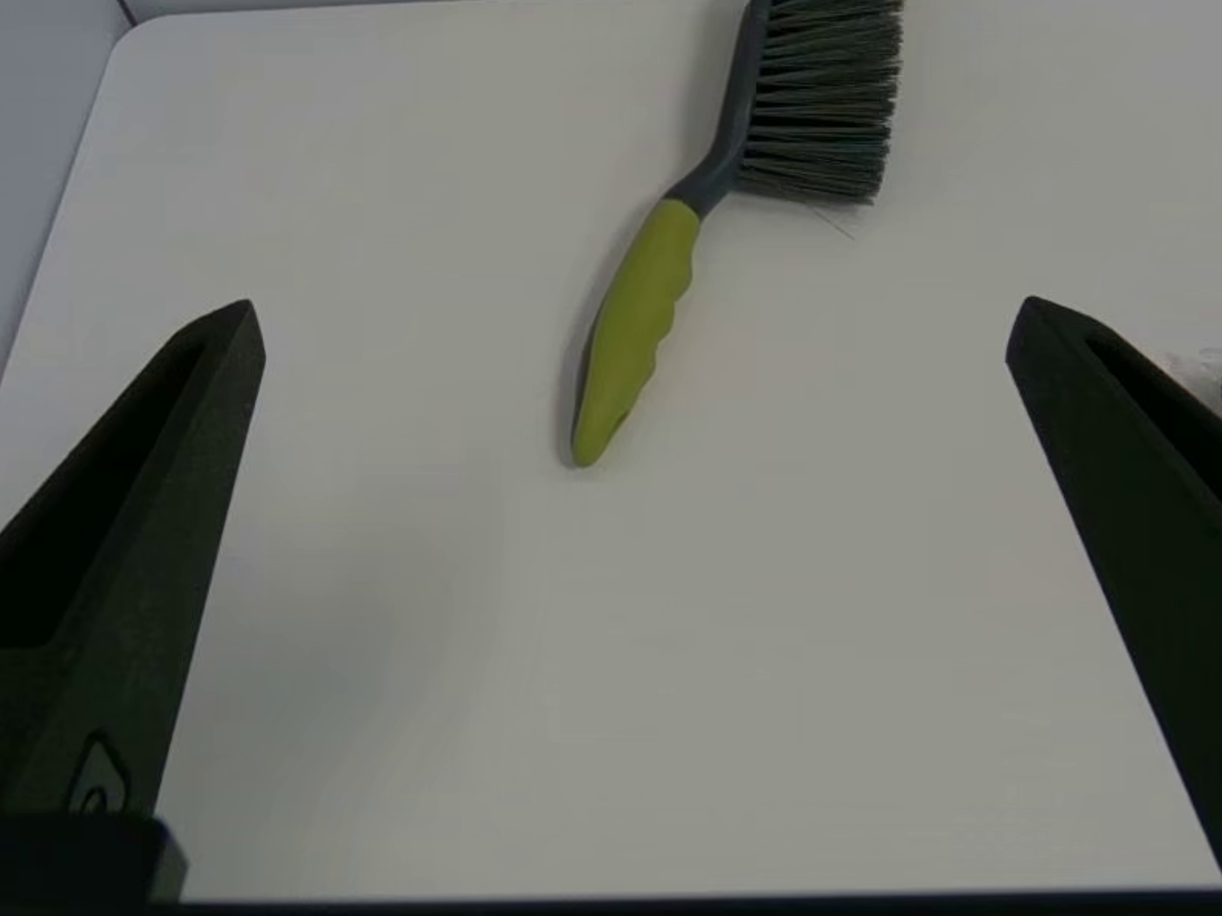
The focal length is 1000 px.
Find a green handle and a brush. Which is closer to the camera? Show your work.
Green handle: at (652, 280), depth ≈ 39.6 cm
Brush: at (815, 65), depth ≈ 43.7 cm
Comparison: 39.6 < 43.7
Answer: green handle
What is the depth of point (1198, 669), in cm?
8.6
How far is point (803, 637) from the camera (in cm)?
35.5
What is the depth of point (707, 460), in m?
0.391
